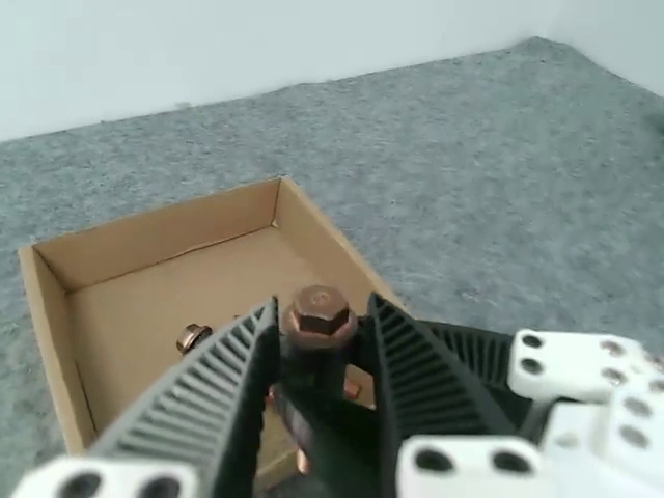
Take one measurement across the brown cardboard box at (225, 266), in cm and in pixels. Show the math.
True span ≈ 14.7 cm
Edges: (41, 354), (327, 219)
Span in pixels = sqrt((327 - 41)^2 + (354 - 219)^2) = 316 px
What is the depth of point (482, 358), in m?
0.12
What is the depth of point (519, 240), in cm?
30.1
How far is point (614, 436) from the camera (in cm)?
9.4
